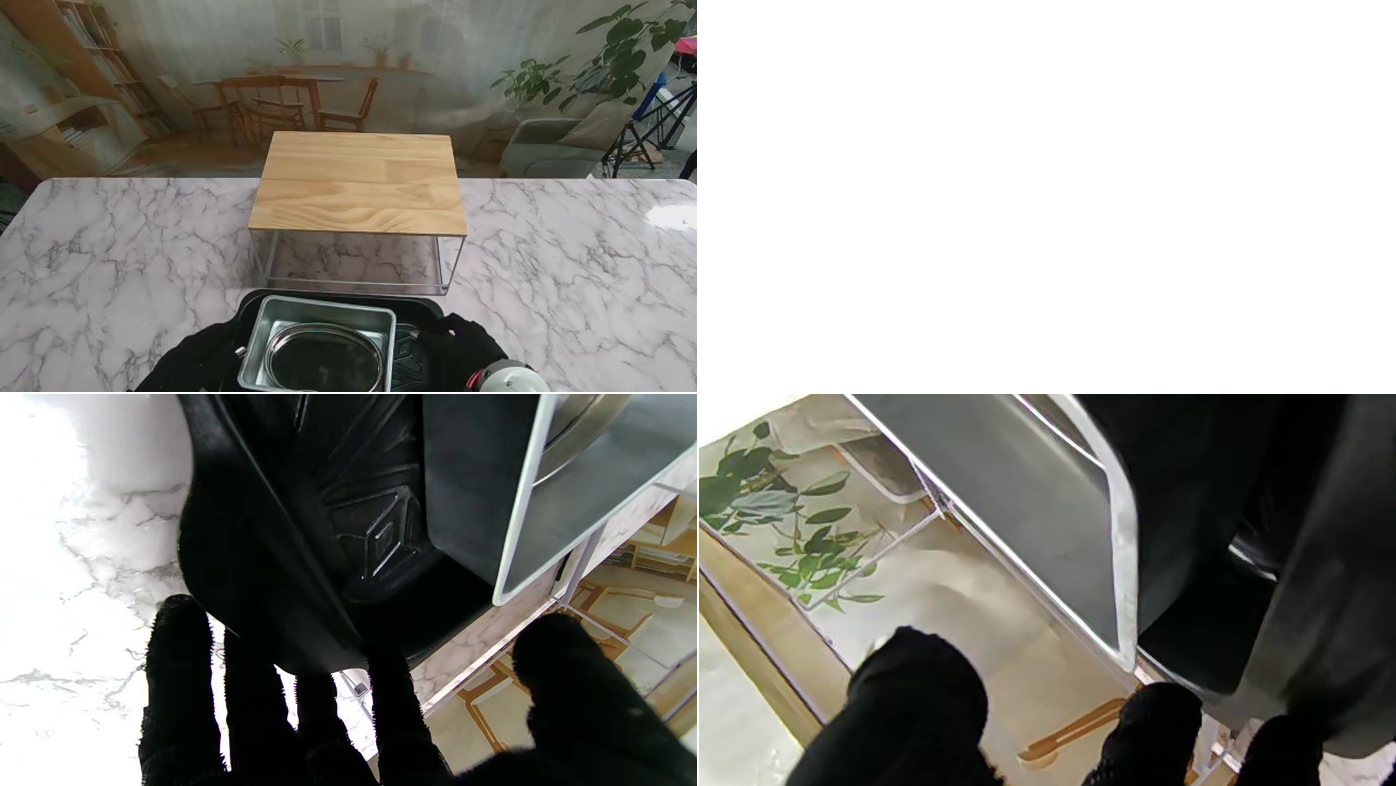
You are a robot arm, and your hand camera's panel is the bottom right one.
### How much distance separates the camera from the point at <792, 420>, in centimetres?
113.7 cm

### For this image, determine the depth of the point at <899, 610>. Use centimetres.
96.5 cm

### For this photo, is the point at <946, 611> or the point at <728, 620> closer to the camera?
the point at <728, 620>

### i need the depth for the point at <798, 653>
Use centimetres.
44.7 cm

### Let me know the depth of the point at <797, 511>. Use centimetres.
105.2 cm

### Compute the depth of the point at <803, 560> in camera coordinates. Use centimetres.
100.5 cm

